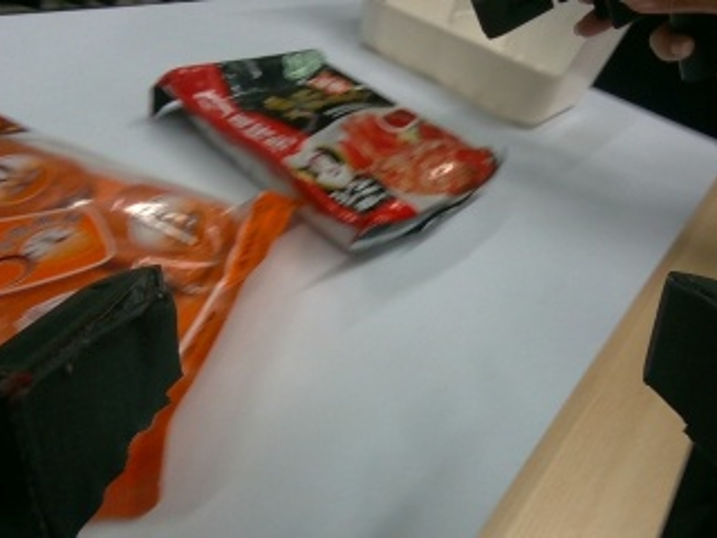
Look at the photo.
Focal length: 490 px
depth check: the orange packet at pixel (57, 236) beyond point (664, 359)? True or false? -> true
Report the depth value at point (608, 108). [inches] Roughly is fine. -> I'd say 20 in.
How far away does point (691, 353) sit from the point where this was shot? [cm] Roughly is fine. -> Depth: 8 cm.
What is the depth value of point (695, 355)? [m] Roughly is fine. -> Around 0.07 m.
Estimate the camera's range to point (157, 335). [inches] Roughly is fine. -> Depth: 3 in.
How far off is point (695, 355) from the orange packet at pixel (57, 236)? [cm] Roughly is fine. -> Somewhere around 22 cm.
